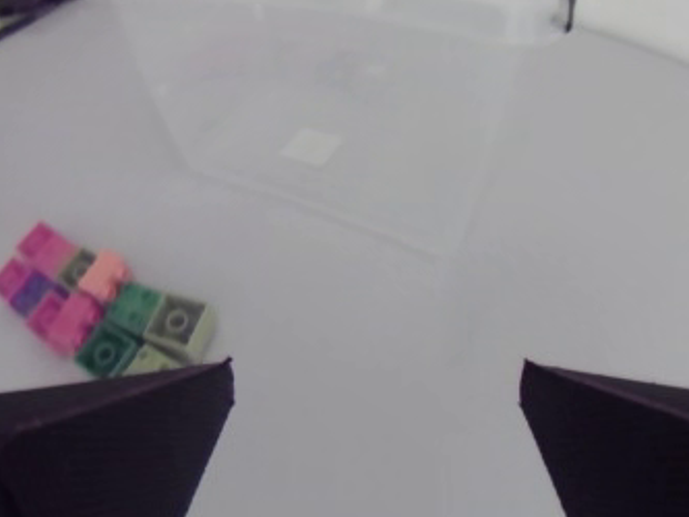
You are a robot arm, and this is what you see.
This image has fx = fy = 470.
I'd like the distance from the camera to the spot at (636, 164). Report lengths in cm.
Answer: It's about 35.4 centimeters away.
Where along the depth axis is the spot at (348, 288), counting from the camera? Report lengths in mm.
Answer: Its depth is about 289 millimeters.
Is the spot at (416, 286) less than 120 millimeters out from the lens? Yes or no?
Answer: no
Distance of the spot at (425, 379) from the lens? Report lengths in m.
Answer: Close to 0.248 meters.
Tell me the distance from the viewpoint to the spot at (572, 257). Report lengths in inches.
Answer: The spot at (572, 257) sits about 11.5 inches away.
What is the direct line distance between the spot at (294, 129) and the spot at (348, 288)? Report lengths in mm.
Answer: approx 102 millimeters
